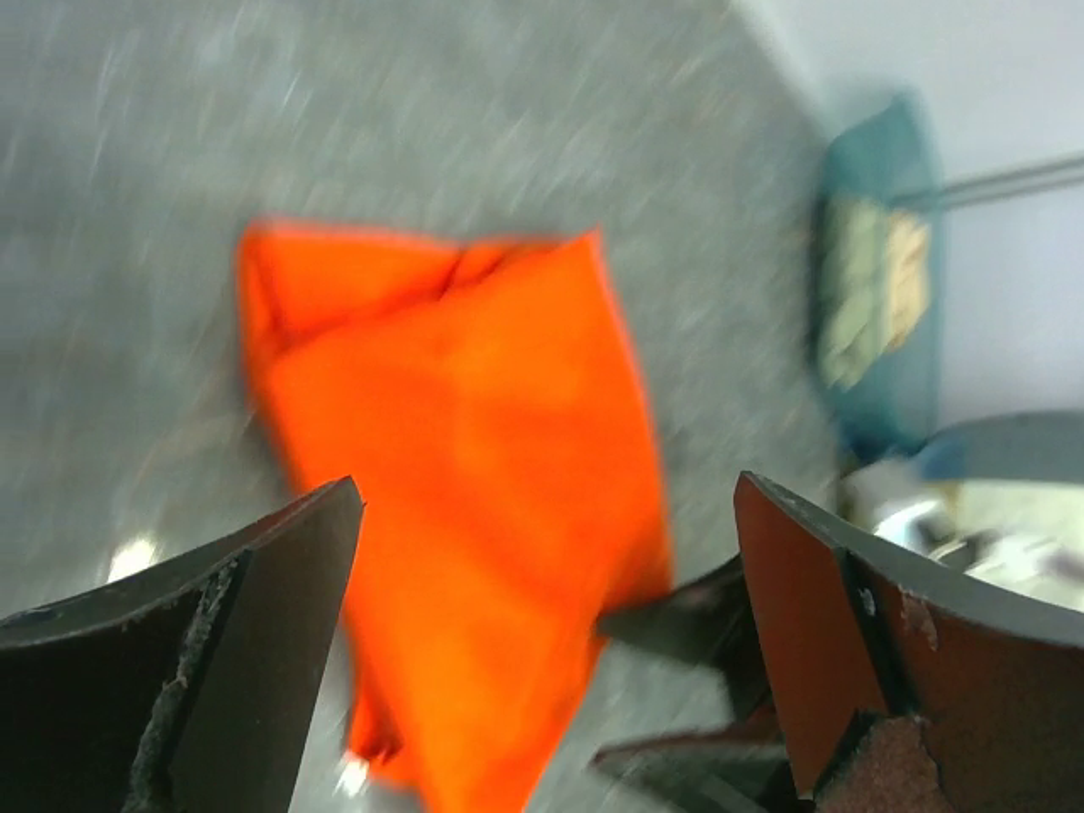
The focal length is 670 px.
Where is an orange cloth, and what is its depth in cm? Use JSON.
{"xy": [453, 376], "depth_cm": 25.8}
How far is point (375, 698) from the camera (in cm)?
24.5
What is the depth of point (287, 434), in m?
0.22
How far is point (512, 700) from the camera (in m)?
0.28
